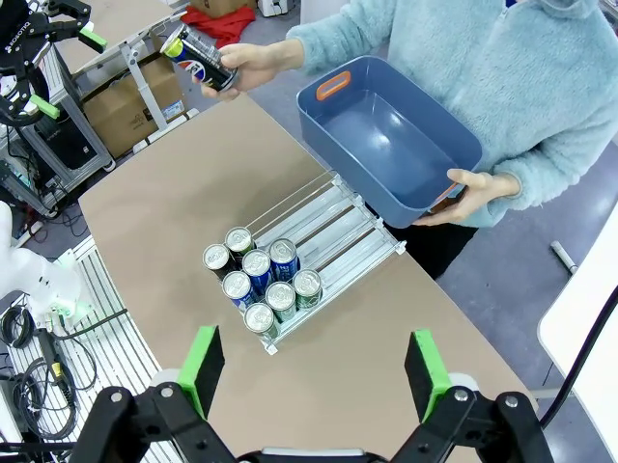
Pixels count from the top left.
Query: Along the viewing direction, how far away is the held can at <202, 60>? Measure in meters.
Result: 0.427
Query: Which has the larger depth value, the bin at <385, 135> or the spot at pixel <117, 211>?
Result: spot at pixel <117, 211>
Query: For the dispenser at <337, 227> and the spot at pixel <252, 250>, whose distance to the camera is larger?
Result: dispenser at <337, 227>
